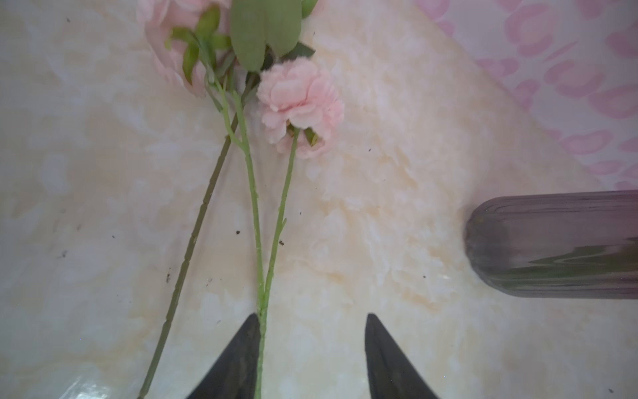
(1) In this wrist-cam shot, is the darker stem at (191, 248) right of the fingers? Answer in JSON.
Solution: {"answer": false}
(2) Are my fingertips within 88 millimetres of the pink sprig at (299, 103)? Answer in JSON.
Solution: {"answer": false}
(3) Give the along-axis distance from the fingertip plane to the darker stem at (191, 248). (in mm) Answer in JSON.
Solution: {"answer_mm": 70}
